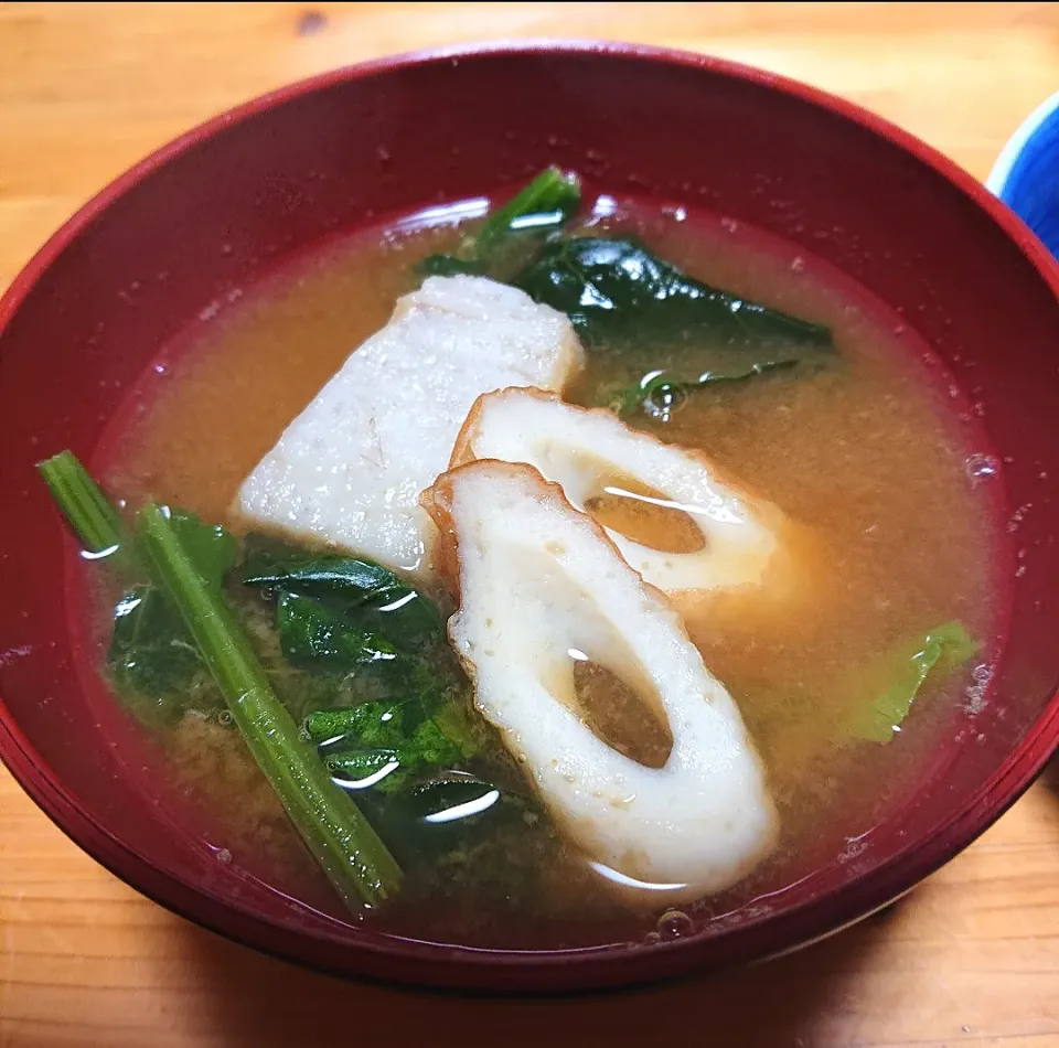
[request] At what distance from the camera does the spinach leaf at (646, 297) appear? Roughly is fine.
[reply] About 18 cm.
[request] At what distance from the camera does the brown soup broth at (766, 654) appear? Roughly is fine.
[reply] About 15 cm.
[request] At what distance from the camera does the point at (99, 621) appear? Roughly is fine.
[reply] About 15 cm.
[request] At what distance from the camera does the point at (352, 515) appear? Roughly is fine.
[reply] About 16 cm.
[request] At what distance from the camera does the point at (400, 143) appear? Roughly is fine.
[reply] About 18 cm.
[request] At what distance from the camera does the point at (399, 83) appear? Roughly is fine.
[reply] About 17 cm.
